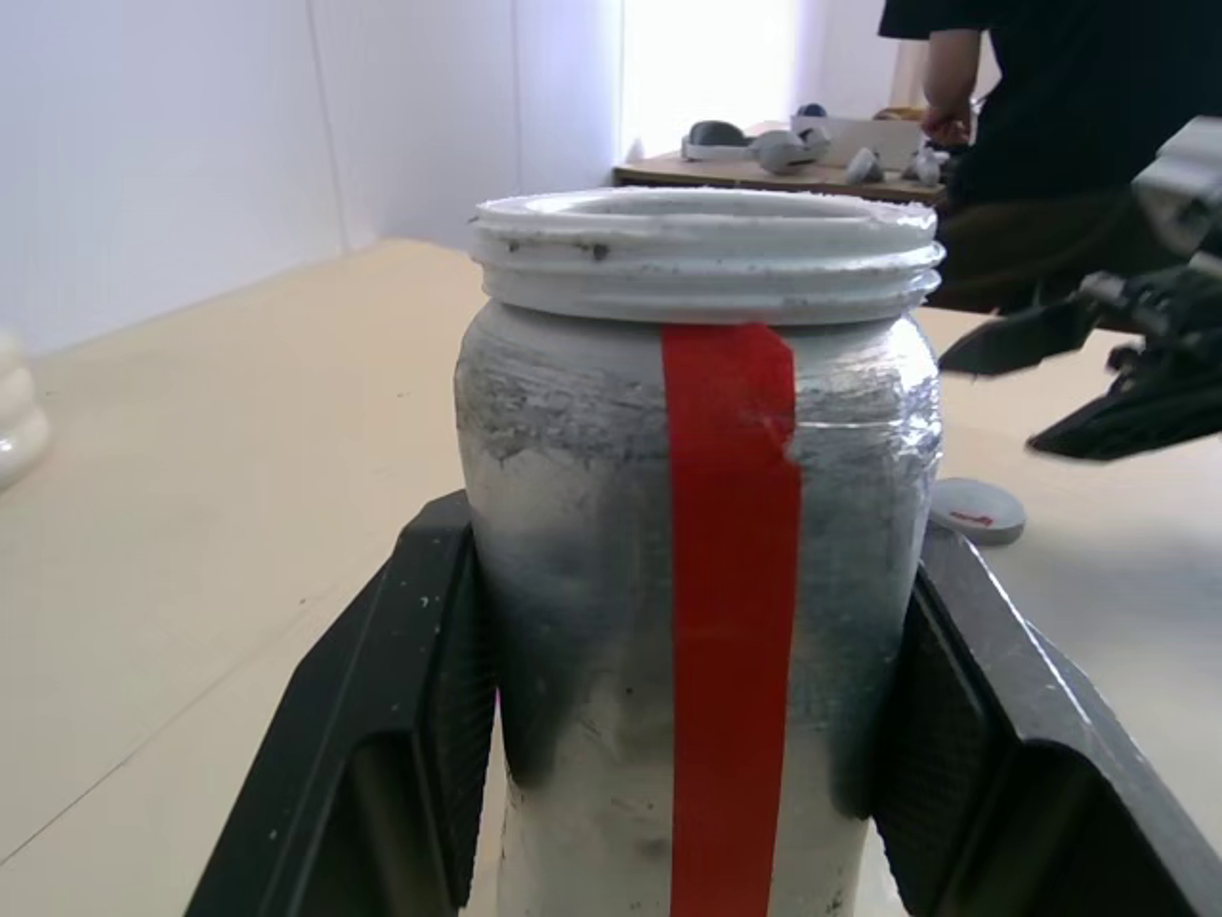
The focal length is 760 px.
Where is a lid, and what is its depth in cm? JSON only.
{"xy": [701, 256], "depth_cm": 5.8}
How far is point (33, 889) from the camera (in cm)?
19.8
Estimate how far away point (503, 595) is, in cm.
7.1
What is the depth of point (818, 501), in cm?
5.9
